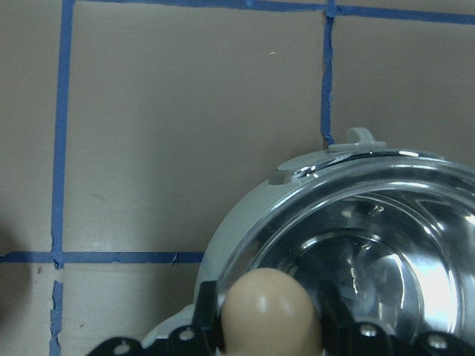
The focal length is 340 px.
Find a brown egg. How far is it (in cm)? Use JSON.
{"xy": [269, 318], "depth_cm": 13.3}
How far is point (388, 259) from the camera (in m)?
0.29
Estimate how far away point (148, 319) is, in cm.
31.3
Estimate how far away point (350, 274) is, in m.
0.29
